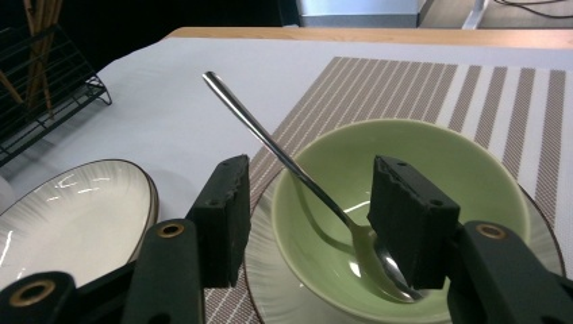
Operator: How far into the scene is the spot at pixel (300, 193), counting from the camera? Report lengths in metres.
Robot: Around 0.192 metres.
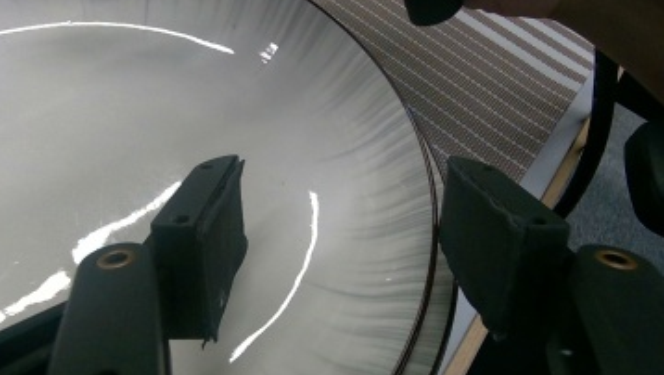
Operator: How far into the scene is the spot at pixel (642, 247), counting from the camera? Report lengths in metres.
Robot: Around 1.141 metres.
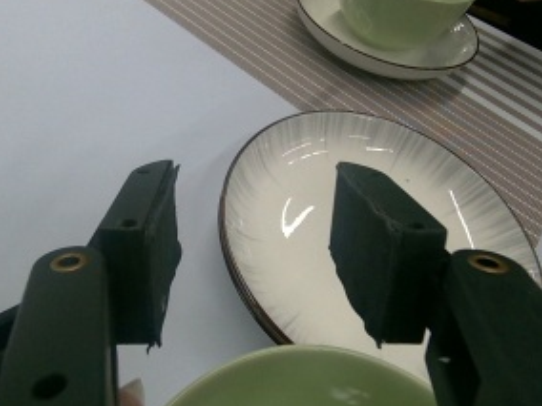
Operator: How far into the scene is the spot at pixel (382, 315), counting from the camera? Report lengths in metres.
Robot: Around 0.084 metres.
